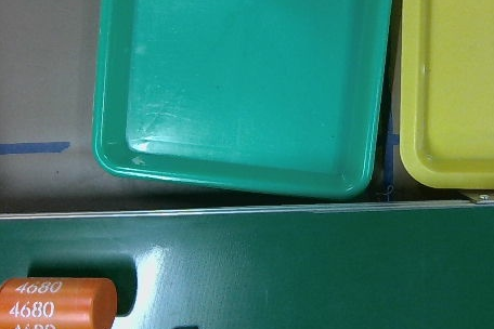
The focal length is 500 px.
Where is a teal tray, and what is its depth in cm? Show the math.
Pixel: (247, 2)
Edge pixels: (100, 24), (384, 47)
Span in pixels = sqrt((384 - 100)^2 + (47 - 24)^2) = 285 px
True span ≈ 25.0 cm
Depth = focal length * true span / span in pixels = 500 * 25.0 / 285 = 43.9 cm
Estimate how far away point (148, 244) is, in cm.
41.2
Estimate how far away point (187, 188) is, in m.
0.477
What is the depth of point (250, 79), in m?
0.464
